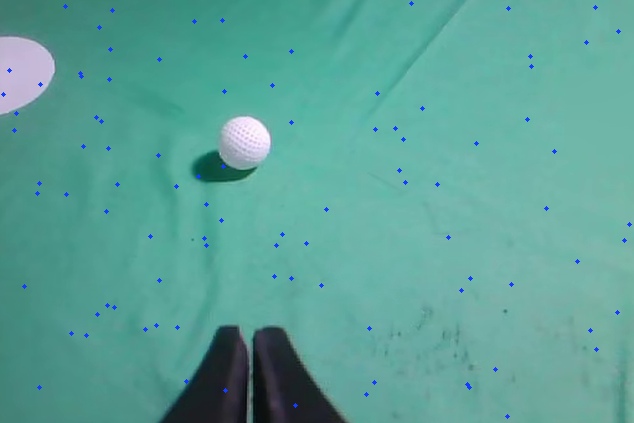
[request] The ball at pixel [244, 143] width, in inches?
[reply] 1.6 inches
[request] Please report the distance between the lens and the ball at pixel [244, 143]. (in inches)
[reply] 17.9 inches
